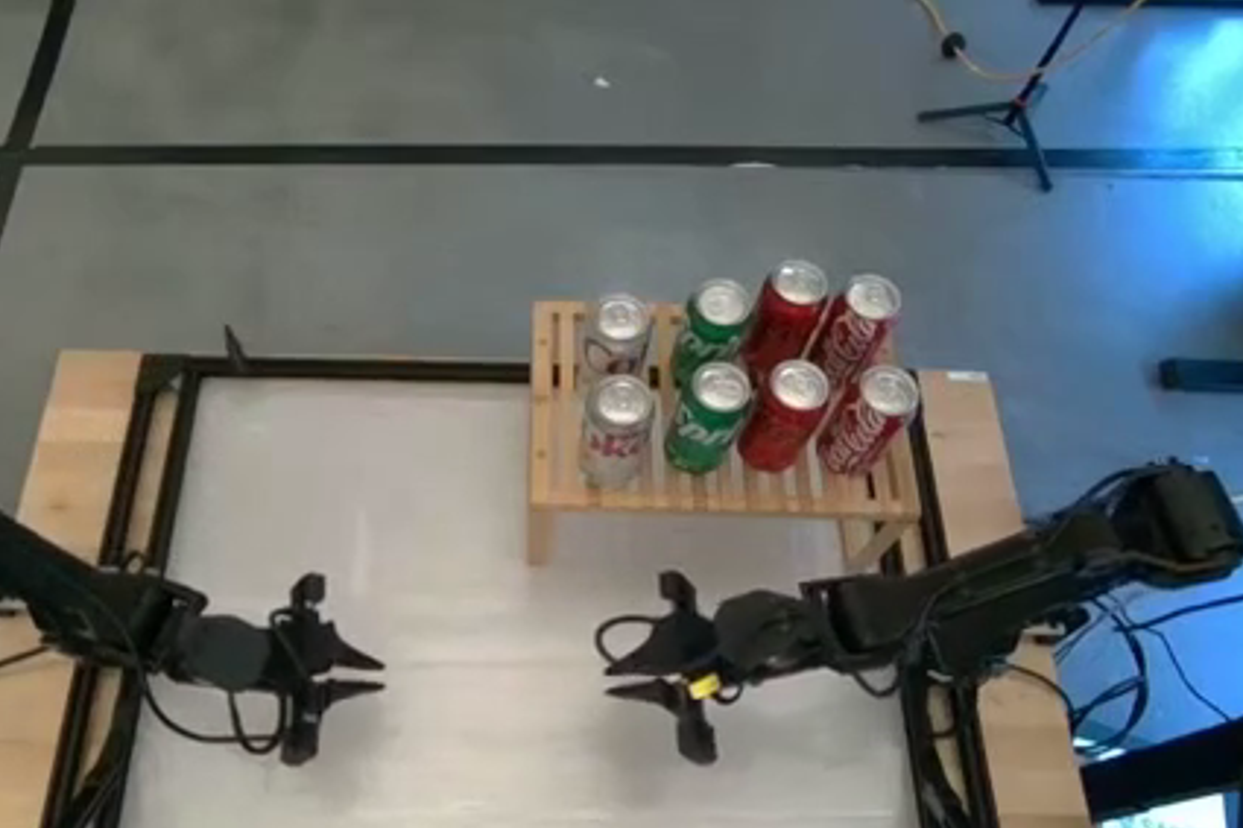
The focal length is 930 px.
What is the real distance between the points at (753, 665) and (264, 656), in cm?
44.8
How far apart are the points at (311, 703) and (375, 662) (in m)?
0.089
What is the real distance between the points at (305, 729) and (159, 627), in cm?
16.0
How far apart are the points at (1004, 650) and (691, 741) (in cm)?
33.2
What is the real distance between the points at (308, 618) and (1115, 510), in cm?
68.2
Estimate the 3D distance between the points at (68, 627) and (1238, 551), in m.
0.989
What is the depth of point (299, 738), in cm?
85.5
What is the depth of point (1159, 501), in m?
0.705
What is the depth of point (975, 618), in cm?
89.7
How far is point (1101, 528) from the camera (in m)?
0.690
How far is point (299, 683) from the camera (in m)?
0.871
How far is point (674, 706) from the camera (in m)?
0.867
